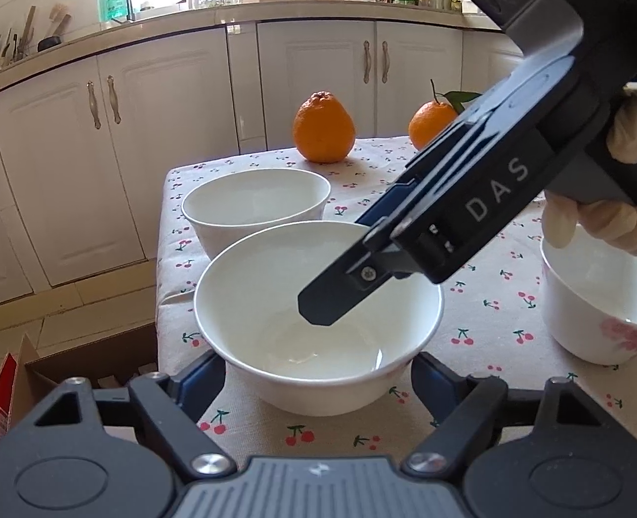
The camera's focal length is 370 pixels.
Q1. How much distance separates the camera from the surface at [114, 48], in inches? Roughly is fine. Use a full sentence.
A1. The surface at [114, 48] lies at roughly 30 inches from the camera.

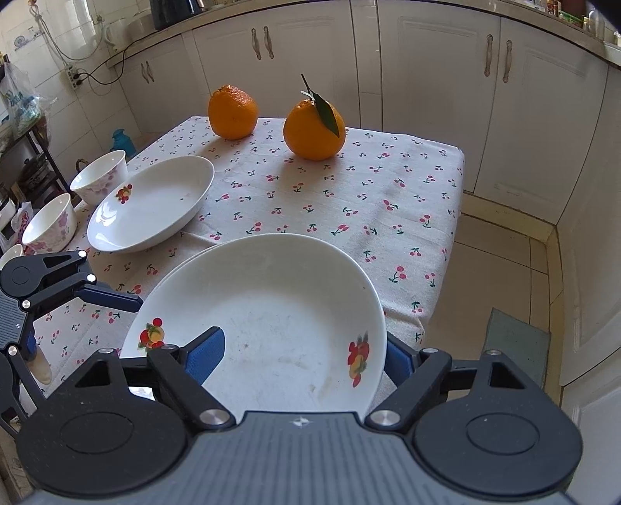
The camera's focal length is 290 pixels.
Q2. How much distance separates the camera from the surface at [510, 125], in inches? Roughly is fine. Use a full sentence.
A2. The surface at [510, 125] lies at roughly 26 inches from the camera.

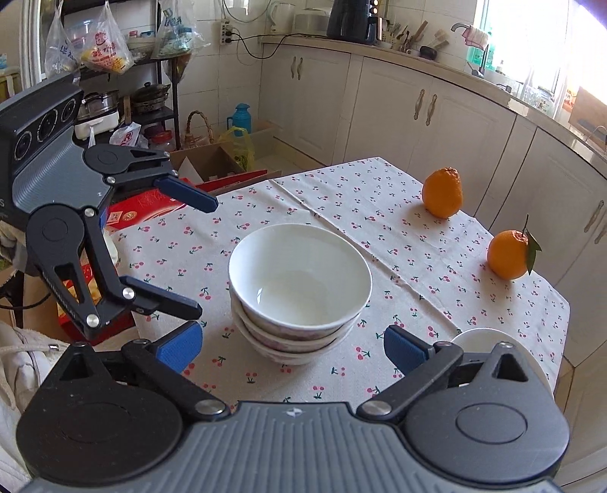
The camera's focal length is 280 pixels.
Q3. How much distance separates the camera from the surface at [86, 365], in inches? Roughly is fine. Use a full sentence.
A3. The surface at [86, 365] lies at roughly 3 inches from the camera.

